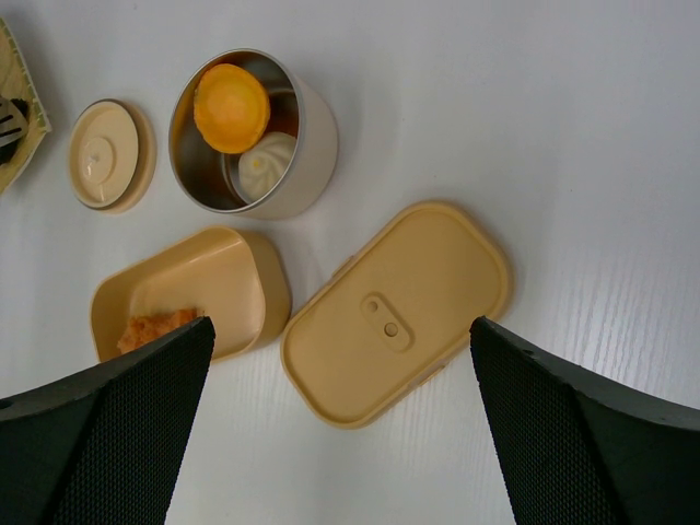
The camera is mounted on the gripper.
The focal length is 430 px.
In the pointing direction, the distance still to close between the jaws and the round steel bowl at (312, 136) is 0.17m.
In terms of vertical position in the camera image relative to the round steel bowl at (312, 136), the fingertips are further down.
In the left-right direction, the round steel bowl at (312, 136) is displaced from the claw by 0.02m to the left.
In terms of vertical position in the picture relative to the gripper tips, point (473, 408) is further down.
